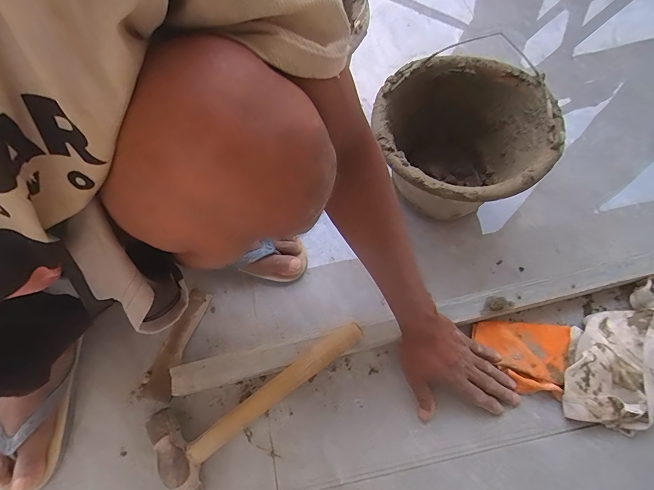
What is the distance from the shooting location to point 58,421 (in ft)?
1.54

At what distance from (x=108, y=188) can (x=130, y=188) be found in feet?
0.08

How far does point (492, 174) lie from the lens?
0.60m

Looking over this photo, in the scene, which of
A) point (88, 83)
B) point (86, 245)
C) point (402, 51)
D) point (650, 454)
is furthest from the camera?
point (402, 51)

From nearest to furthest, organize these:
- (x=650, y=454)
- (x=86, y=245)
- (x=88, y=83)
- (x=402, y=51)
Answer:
1. (x=88, y=83)
2. (x=86, y=245)
3. (x=650, y=454)
4. (x=402, y=51)

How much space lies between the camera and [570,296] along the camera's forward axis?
20.80 inches

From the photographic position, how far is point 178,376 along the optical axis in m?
0.48

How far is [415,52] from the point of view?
802 millimetres

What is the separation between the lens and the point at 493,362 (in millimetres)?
496

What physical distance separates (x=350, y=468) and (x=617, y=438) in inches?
13.77

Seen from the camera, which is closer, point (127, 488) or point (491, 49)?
point (127, 488)

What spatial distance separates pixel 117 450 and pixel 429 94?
2.326ft

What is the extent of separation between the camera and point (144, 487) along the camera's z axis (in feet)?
1.51

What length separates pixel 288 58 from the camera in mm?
202

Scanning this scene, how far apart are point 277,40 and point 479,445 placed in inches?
20.27

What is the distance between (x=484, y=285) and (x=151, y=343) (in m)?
0.51

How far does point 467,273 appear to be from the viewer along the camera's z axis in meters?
0.57

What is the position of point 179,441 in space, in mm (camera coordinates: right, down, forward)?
(-191, 254, 458)

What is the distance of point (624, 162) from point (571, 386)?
42.4cm

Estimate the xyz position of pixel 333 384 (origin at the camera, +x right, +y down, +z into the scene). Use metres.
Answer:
(0.009, 0.199, 0.507)

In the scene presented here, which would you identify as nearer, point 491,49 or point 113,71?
point 113,71

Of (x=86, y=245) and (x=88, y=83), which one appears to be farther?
(x=86, y=245)

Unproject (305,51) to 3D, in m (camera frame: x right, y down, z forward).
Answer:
(-0.013, -0.112, 0.205)
